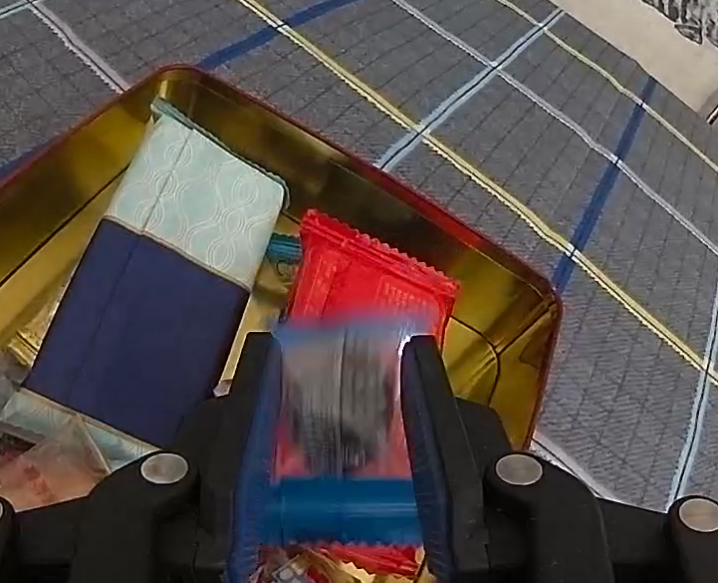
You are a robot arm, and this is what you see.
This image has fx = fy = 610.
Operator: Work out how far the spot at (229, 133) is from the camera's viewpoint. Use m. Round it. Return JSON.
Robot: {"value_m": 0.23}
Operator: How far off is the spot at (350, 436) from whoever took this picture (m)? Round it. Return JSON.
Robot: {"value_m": 0.12}
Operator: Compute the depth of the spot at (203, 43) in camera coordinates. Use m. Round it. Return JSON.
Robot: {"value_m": 0.30}
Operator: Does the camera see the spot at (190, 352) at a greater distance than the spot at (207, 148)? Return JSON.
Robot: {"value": false}
